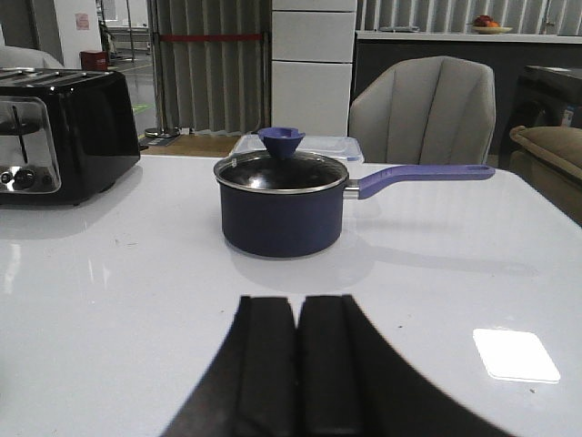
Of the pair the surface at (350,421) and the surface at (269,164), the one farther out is the surface at (269,164).
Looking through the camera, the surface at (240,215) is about 20.9 inches away.
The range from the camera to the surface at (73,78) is 27.3 inches.
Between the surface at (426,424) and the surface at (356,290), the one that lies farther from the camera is the surface at (356,290).
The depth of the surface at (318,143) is 29.6 inches.
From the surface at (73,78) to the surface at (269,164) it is 14.1 inches.
